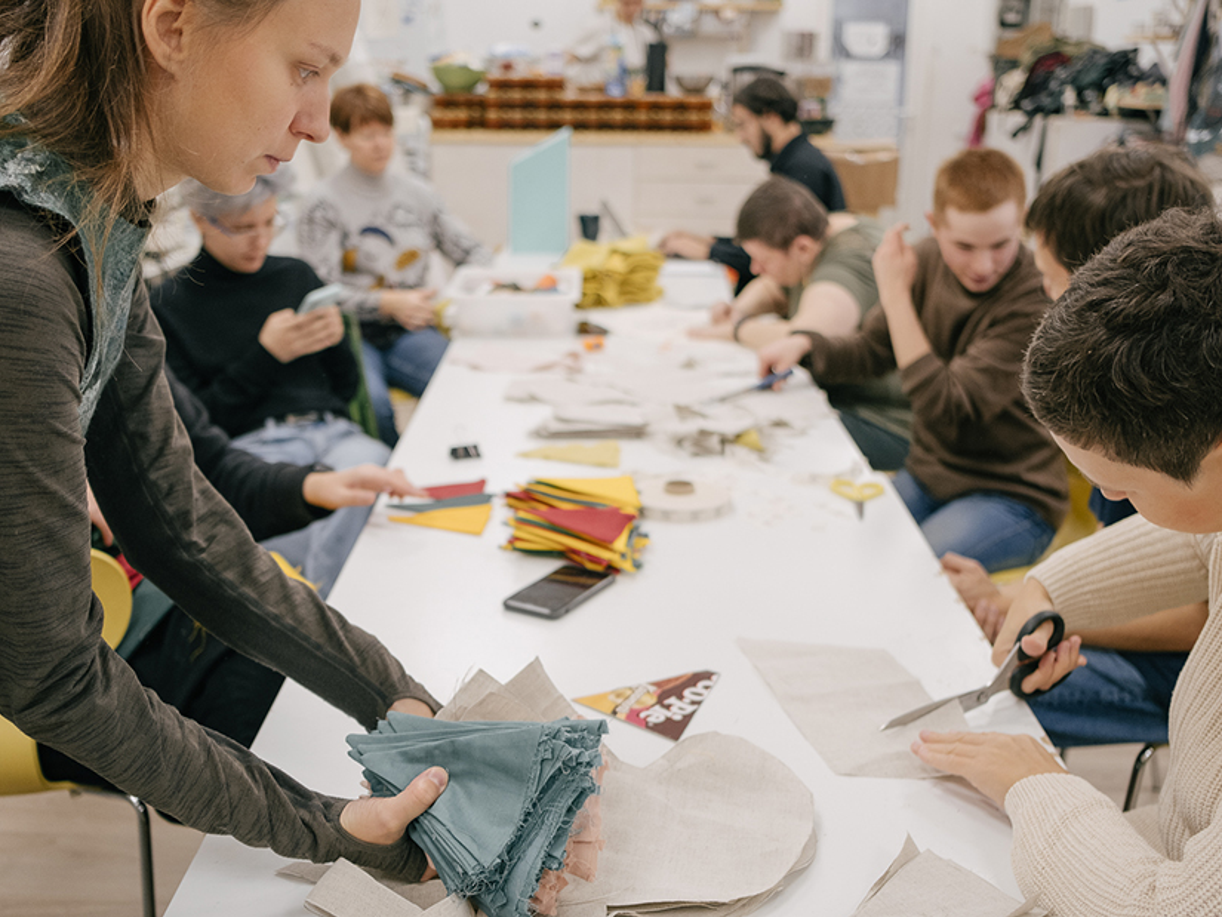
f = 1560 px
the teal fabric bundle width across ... 16 centimeters
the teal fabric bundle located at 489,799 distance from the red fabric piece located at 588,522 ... 68 centimeters
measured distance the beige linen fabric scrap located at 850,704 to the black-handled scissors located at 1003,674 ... 16 centimeters
